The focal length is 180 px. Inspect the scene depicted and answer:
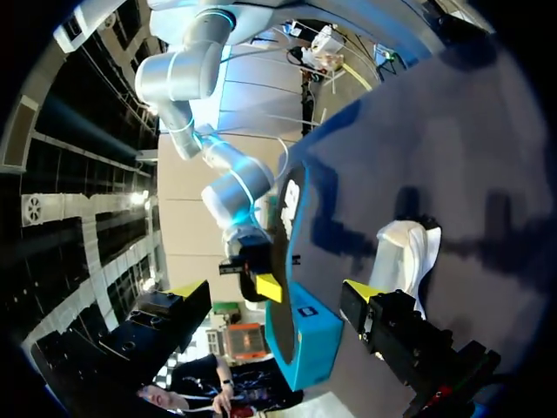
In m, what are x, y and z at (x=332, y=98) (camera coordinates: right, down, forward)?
(0.633, -1.317, 1.754)

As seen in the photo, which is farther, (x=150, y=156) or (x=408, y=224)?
(x=150, y=156)

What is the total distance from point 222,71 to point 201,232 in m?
1.90

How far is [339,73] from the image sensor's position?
154.7 cm

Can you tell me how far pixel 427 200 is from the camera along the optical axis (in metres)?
0.25

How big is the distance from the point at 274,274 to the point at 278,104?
98.17 inches

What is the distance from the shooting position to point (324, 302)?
559 millimetres

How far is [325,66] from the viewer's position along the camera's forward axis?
1.58 m

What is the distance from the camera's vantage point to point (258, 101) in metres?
2.08

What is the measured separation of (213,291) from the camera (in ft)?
7.97

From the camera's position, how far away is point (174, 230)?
2.11m

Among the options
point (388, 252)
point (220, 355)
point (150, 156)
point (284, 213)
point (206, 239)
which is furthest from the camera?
point (150, 156)

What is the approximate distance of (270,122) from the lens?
84.87 inches

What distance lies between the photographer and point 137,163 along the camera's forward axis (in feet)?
16.32

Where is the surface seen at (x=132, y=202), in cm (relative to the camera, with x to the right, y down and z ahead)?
(-546.5, -41.6, 539.9)

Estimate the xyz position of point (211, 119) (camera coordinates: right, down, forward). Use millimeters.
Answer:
(-681, -968, 1640)

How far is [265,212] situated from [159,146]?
58.59 inches

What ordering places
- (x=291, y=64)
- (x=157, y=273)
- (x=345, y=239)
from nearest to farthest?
1. (x=345, y=239)
2. (x=291, y=64)
3. (x=157, y=273)

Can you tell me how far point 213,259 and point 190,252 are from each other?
0.35 metres

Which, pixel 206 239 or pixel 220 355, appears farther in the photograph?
pixel 220 355

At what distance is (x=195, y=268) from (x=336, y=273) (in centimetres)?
231.4

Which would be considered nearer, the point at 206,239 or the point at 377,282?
the point at 377,282

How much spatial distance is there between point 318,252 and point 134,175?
23.805 ft
